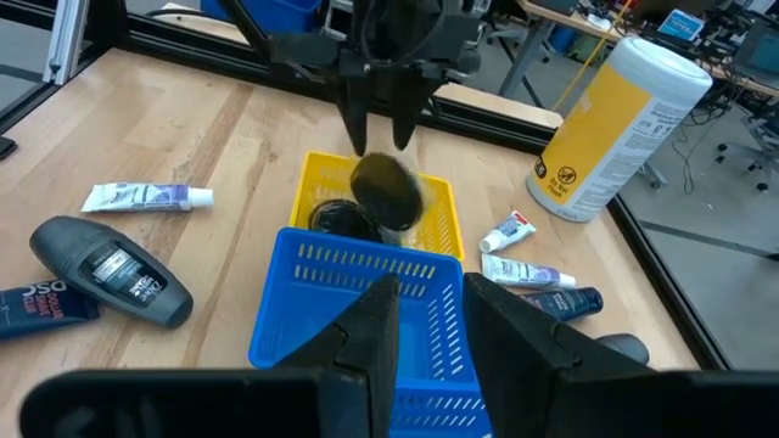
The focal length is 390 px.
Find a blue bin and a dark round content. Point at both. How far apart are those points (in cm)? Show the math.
Blue bin: at (325, 265), depth: about 32.9 cm
Dark round content: at (385, 201), depth: about 32.5 cm
Difference across the image: about 7.3 cm
Depth difference = 32.9 - 32.5 = 0.4 cm
Straight-line distance = sqrt(difference across the image^2 + depth difference^2) = sqrt(7.3^2 + 0.4^2) = 7.3 cm
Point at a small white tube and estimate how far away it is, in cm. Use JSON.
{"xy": [117, 196], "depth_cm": 34.1}
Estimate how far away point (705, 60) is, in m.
2.211
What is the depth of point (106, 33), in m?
0.494
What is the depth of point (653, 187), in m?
2.685
